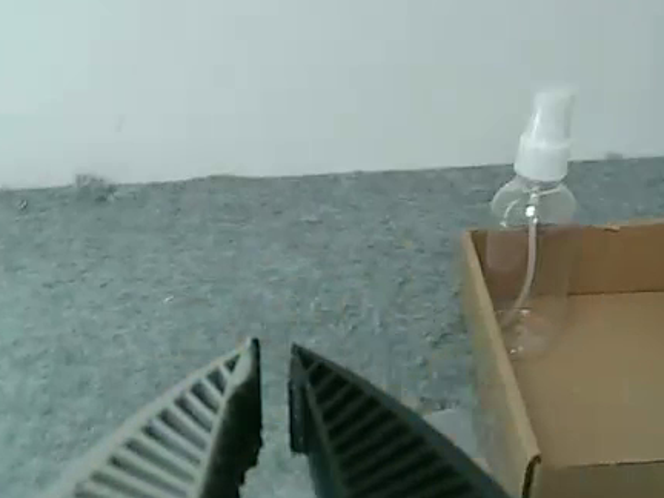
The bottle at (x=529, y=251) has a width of 38 millimetres.
